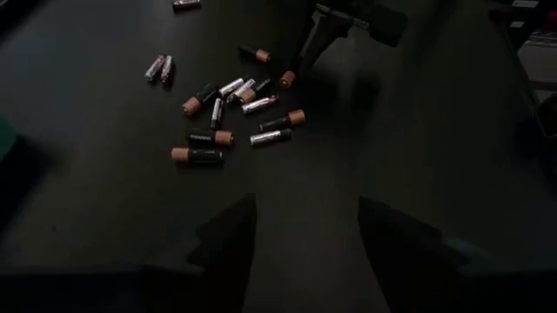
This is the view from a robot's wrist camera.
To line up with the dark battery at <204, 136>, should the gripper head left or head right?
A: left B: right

A

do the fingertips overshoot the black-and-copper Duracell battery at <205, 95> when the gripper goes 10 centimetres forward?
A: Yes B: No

B

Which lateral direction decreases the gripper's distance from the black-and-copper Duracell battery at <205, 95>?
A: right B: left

B

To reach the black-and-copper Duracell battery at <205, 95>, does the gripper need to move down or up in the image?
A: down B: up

B

